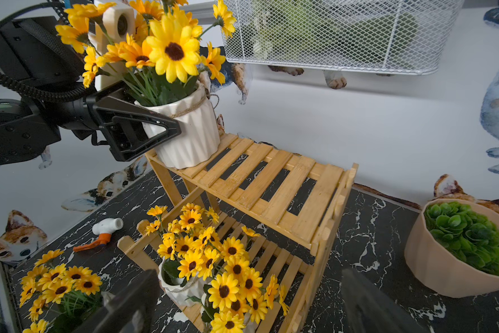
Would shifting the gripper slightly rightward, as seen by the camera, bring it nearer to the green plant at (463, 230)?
yes
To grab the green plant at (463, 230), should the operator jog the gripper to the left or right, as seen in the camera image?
right
